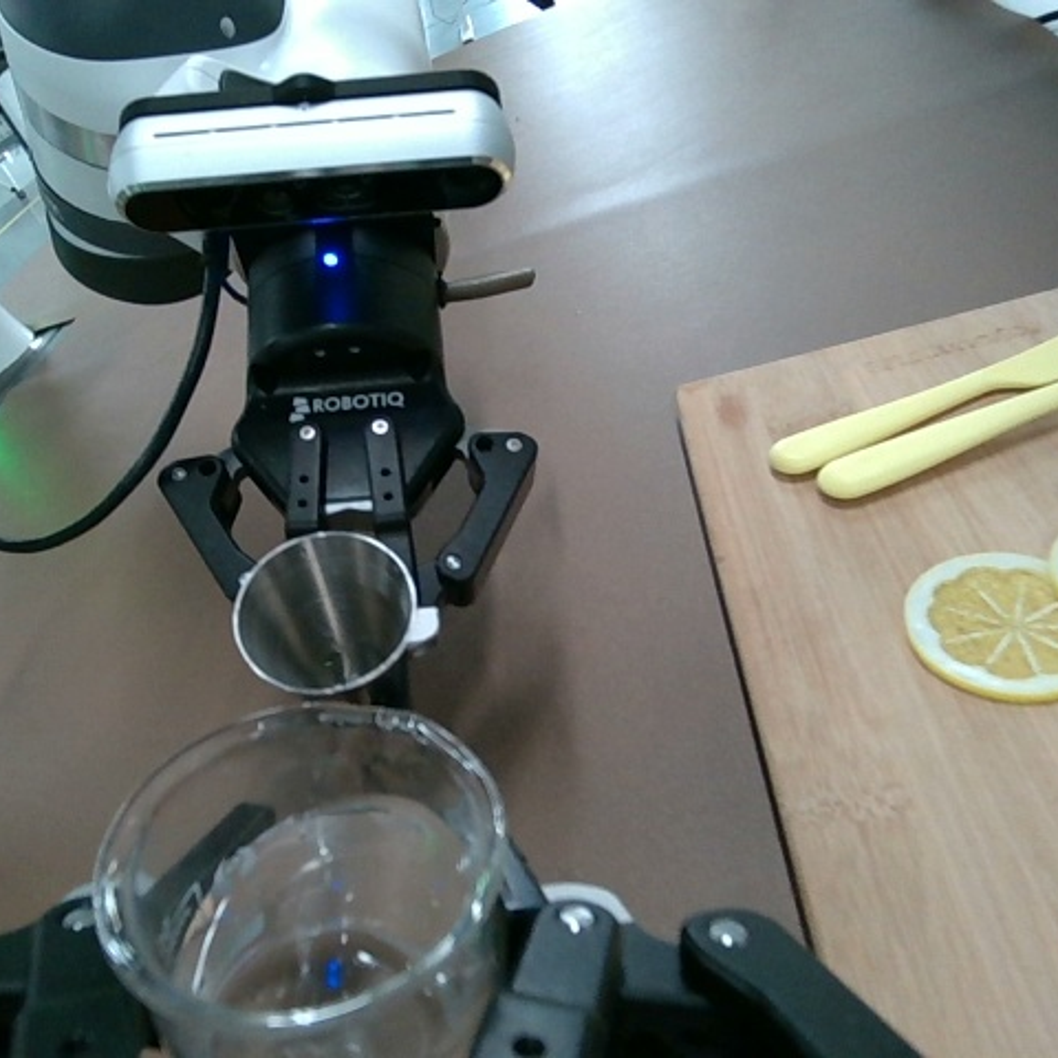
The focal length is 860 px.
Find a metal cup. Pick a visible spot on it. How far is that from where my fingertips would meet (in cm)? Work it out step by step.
Where the fingertips would meet: pixel (366, 843), depth ≈ 16.4 cm
Metal cup: pixel (327, 616), depth ≈ 24.3 cm
Ahead = object depth − fingertip depth = 24.3 − 16.4 = 7.9 cm
Right of the fingertips ≈ -1.6 cm
Down from the fingertips ≈ -3.6 cm
Straight-line distance = √(ahead² + right² + down²) = √(7.9² + (-1.6)² + (-3.6)²) = 8.8 cm
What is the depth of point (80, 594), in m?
0.526
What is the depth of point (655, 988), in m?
0.105
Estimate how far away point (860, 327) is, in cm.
43.6
